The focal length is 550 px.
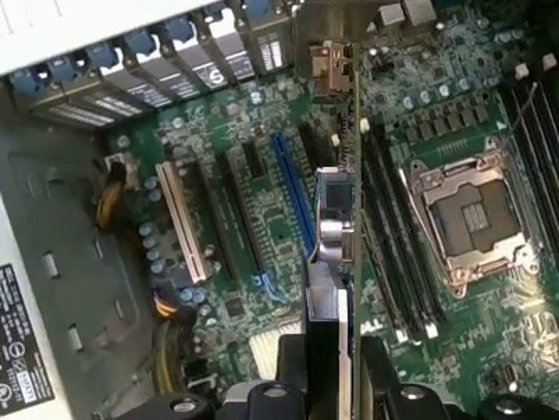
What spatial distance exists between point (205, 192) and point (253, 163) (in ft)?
0.130

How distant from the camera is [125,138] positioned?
1.285 feet

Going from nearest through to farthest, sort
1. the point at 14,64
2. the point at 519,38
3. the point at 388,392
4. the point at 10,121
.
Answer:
the point at 388,392 → the point at 14,64 → the point at 10,121 → the point at 519,38

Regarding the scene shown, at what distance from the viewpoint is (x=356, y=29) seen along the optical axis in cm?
15.6

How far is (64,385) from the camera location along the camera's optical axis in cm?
25.6

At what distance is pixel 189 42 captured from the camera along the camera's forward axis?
0.279m

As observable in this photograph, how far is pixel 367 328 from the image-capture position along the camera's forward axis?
39.3 cm

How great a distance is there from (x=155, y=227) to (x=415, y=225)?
18.3 centimetres

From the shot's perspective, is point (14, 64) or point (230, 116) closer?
point (14, 64)

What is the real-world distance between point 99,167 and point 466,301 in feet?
0.899

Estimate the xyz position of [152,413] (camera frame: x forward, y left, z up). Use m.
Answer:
(0.108, 0.025, -0.039)

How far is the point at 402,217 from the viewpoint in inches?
15.13

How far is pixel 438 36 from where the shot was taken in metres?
0.380

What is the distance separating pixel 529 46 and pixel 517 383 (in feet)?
0.783

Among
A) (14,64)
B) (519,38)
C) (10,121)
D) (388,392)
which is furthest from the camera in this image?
(519,38)

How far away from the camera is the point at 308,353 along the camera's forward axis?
0.156 meters

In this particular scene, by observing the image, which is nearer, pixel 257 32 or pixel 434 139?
pixel 257 32

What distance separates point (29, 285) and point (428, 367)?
0.270 meters

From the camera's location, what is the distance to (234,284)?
0.394 meters

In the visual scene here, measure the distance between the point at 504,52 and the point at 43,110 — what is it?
30.4 centimetres

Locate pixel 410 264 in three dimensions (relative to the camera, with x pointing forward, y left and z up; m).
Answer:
(0.385, -0.092, -0.038)

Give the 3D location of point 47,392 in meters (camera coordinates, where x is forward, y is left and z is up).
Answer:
(0.254, 0.105, -0.083)

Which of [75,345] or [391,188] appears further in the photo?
[391,188]
